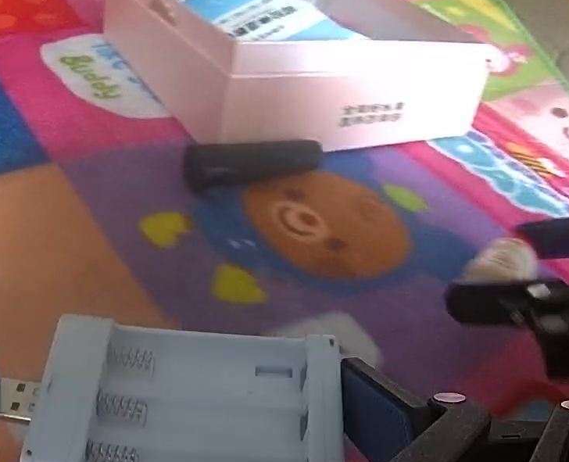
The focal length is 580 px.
### From where the camera is, is the grey battery charger at (184, 420) the more distant one compared to the bottle at (501, 260)? Format: JSON
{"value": false}

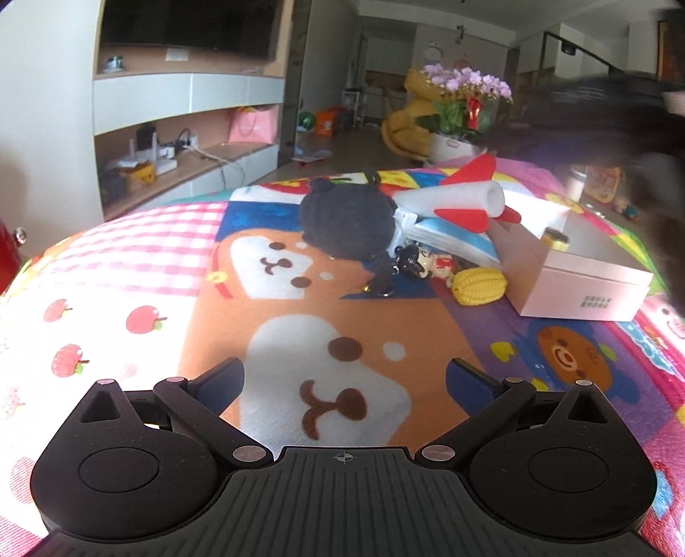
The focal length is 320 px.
### From where the camera is, is the blue-edged picture book at (450, 238) the more distant one compared to the patterned play mat at (171, 291)? Format: JSON
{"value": true}

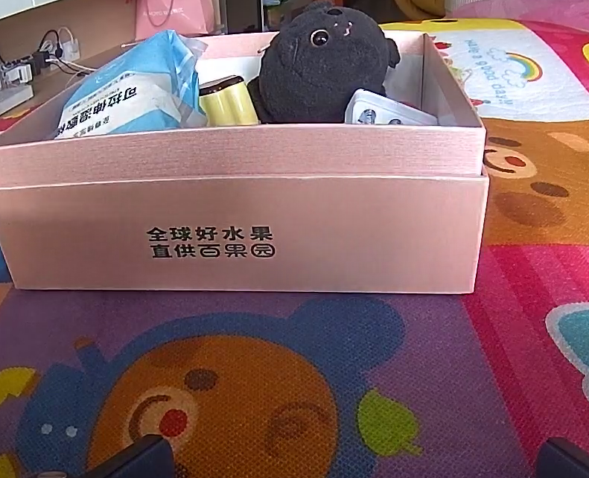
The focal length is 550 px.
### From where the camera is, is the blue wet-wipe pack at (134, 89) the more distant one compared to the black plush toy at (320, 59)? Format: JSON
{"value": false}

